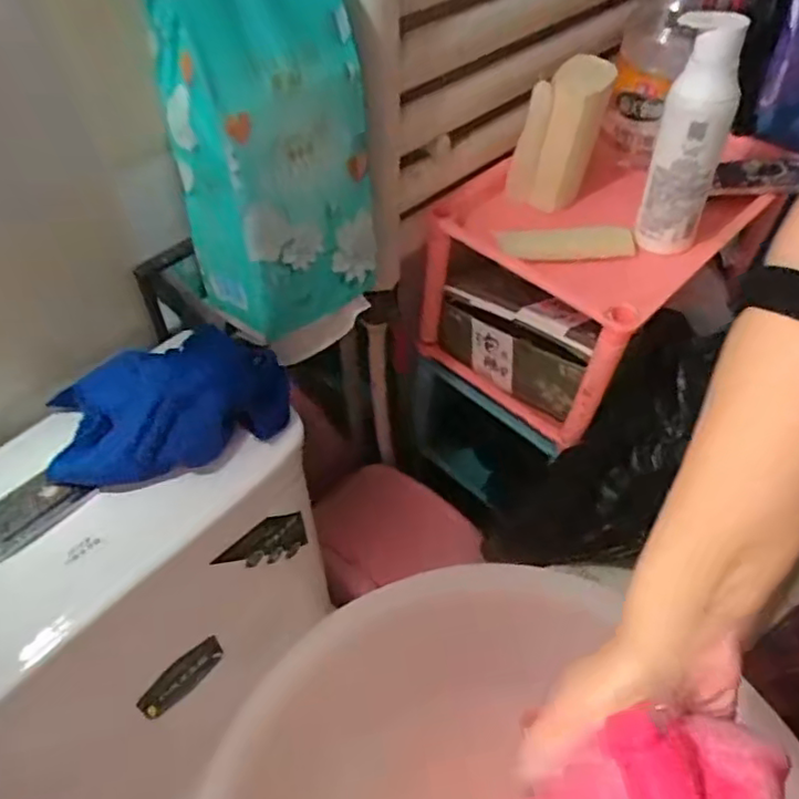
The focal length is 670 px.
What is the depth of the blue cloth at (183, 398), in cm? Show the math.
Opposite edges: (45, 473), (290, 388)
Real size ≈ 20.2 cm
Apparent size = √((290 - 45)² + (473 - 388)²) = 259 px
Distance from the camera = focal length × real size / apparent size = 670 × 20.2 / 259 = 52.3 cm
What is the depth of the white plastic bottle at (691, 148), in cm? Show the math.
Opposite edges: (720, 12), (666, 255)
Real size ≈ 24.6 cm
Apparent size = √((720 - 666)² + (255 - 12)²) = 249 px
Distance from the camera = focal length × real size / apparent size = 670 × 24.6 / 249 = 66.2 cm
